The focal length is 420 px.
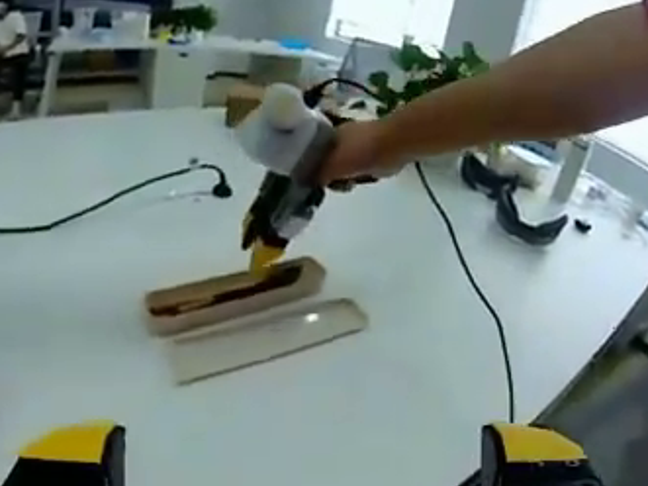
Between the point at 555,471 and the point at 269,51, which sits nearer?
the point at 555,471

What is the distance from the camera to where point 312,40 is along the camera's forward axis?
15.667ft

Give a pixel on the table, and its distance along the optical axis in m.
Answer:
[294,432], 0.354 m

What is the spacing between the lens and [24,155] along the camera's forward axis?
2.369ft

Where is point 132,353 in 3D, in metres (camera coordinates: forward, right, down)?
(0.388, -0.199, 0.115)

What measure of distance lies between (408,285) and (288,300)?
0.189m

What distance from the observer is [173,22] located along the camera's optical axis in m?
3.177

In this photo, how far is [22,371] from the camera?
1.058 ft

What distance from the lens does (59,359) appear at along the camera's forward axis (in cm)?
35.1

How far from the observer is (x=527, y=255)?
772 mm

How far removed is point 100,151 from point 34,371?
24.08 inches

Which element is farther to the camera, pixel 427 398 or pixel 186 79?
pixel 186 79

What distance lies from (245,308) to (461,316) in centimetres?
29.6

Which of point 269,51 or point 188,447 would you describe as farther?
point 269,51

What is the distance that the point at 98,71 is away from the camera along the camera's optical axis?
4.294 meters

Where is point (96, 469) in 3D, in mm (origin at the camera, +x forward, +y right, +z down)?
(76, -53, 53)

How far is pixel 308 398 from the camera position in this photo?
15.43 inches

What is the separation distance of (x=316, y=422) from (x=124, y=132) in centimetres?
87.4
